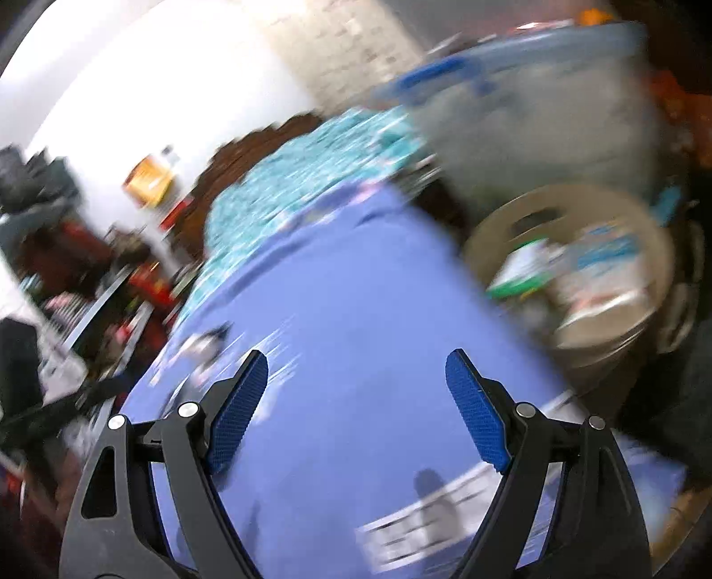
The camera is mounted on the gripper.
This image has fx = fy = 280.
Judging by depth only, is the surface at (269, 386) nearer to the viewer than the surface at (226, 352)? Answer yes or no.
yes
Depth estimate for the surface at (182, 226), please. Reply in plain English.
The camera's distance to the surface at (182, 226) comes out to 200.3 cm.
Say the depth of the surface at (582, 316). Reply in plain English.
The surface at (582, 316) has a depth from the camera of 14.0 cm.
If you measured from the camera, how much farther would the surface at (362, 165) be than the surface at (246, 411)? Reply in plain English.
The depth offset of the surface at (362, 165) relative to the surface at (246, 411) is 64.3 cm.
